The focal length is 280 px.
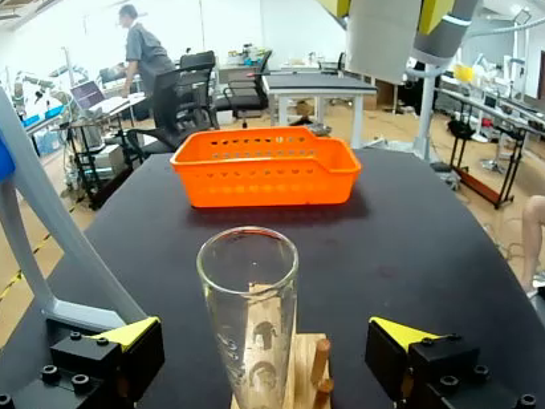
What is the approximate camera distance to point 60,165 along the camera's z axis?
294.3 centimetres

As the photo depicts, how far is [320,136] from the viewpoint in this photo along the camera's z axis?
7.490ft

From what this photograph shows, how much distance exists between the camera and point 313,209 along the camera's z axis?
446 millimetres

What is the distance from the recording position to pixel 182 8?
3975mm

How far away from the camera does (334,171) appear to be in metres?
0.41

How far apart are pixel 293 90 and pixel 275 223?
139.2cm

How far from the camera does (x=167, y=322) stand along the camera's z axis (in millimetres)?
273

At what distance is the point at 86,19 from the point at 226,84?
3909 mm

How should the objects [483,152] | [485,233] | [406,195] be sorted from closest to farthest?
1. [485,233]
2. [406,195]
3. [483,152]

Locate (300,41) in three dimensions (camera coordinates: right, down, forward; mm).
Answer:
(511, -2885, 4385)

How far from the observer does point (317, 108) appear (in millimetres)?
3142

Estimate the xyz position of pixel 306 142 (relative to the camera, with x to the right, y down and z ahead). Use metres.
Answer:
(0.067, -0.120, 0.536)

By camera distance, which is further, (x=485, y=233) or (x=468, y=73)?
(x=468, y=73)

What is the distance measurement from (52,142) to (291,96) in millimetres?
4259

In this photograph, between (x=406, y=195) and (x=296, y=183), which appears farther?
(x=406, y=195)

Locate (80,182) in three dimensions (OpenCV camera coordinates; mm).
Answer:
(-1846, -237, 2256)

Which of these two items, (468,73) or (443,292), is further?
(468,73)

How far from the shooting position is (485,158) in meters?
2.71

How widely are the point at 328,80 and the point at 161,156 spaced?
1563 mm

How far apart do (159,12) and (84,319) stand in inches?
218.74

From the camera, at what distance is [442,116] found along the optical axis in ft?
14.10

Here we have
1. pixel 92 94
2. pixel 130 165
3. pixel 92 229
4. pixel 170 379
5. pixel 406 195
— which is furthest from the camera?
pixel 130 165

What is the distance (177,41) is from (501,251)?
5427 mm
